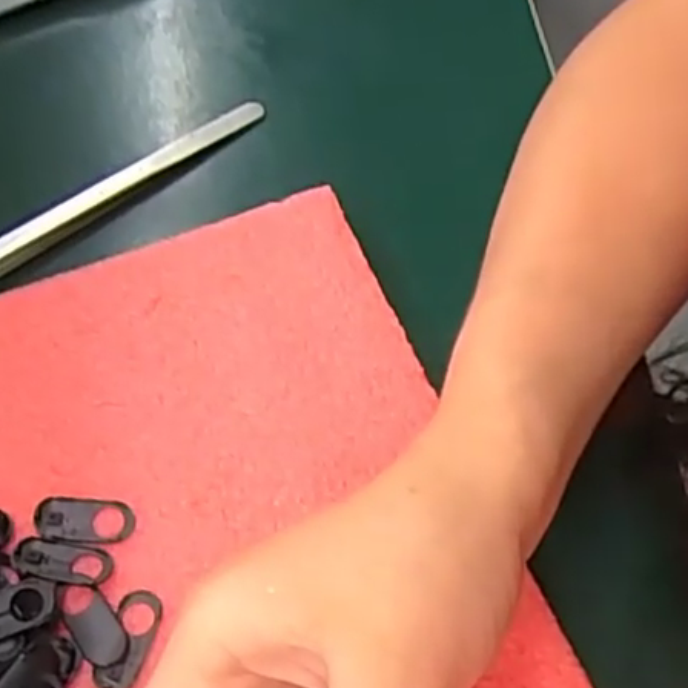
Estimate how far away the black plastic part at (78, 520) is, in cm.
30.0
